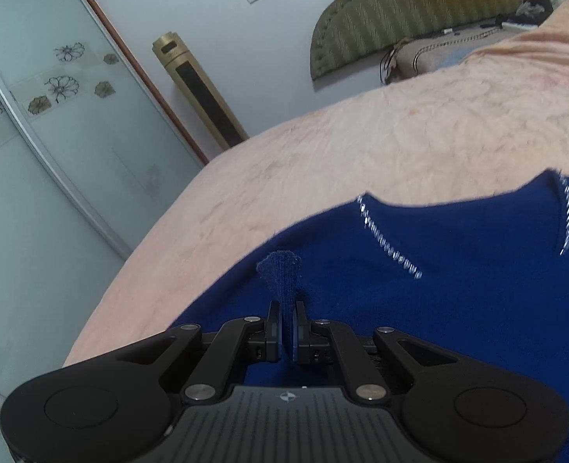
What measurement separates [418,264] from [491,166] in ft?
0.444

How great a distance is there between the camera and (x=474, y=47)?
60.5cm

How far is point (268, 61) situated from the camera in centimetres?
120.6

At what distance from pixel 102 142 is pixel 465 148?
1.184 metres

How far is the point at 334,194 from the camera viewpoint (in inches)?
12.68

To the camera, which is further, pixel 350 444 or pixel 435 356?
pixel 435 356

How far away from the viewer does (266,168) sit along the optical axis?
49.7 centimetres

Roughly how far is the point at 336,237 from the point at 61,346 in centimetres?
85.0

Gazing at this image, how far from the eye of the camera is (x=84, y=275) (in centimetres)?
77.4

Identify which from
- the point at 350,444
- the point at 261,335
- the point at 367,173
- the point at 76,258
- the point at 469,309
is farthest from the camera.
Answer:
the point at 76,258

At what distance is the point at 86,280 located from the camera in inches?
30.45

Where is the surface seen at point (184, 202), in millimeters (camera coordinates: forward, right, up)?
(608, -216, 64)

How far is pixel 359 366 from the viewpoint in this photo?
6.7cm

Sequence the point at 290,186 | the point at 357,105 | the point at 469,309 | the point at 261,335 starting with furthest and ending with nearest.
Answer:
the point at 357,105 → the point at 290,186 → the point at 469,309 → the point at 261,335

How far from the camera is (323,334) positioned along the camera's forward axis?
9.7cm

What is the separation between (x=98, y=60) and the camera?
1.008 m

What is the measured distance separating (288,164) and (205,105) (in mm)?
867

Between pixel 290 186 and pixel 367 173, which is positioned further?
pixel 290 186

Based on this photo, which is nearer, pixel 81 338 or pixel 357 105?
pixel 81 338

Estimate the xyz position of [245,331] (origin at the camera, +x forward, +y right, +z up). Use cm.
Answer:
(9.1, -1.3, -3.2)

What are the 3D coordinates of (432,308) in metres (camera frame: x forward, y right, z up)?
(0.159, 0.092, -0.047)

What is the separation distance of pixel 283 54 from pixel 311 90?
0.223 metres

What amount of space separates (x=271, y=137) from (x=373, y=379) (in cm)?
63.6
